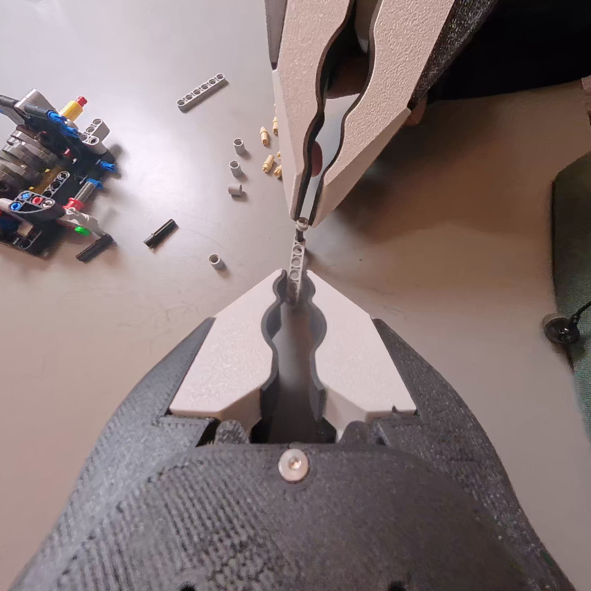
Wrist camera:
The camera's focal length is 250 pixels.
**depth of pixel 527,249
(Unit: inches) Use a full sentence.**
Along the camera's viewing axis, pixel 527,249 is 6.4 in out.

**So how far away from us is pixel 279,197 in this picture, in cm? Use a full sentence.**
The camera is separated from pixel 279,197 by 17.5 cm.

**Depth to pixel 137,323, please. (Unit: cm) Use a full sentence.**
Measured from the camera, pixel 137,323 is 15.0 cm away.

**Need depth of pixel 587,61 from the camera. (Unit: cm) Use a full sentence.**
Looking through the camera, pixel 587,61 is about 19.4 cm away.

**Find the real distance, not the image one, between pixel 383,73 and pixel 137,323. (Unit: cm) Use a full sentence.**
A straight line from pixel 383,73 to pixel 137,323 would be 17.6 cm long.

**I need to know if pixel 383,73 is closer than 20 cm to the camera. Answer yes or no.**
Yes.

